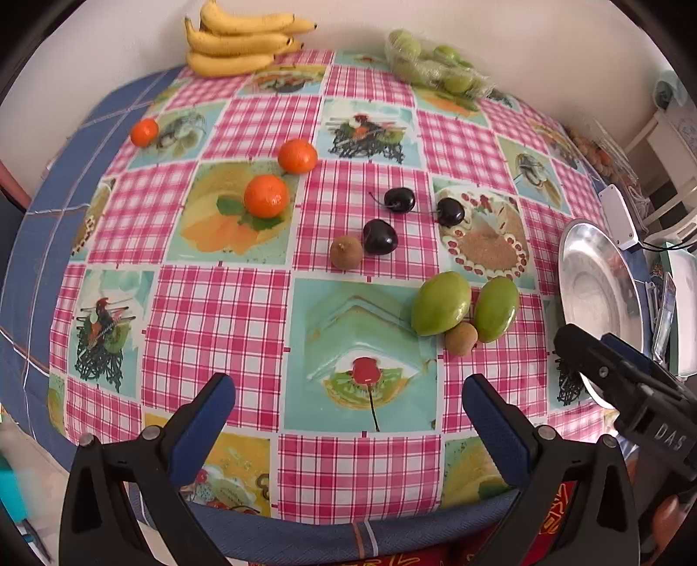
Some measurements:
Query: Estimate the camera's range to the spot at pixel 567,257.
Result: approx. 24 cm
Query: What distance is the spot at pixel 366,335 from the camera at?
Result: approx. 20 cm
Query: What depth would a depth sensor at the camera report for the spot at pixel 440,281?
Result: approx. 19 cm
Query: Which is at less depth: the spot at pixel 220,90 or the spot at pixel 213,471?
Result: the spot at pixel 213,471
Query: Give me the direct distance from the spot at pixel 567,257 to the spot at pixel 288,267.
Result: approx. 32 cm
